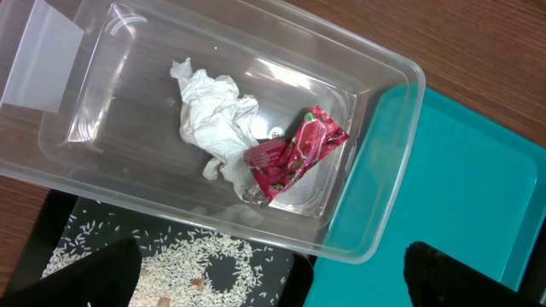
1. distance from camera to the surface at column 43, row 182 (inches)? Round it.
Somewhere near 7 inches.
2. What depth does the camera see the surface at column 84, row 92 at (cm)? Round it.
Its depth is about 28 centimetres.
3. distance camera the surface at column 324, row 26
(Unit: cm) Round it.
The camera is 23 centimetres from the surface at column 324, row 26.
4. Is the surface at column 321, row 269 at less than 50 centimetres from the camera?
yes
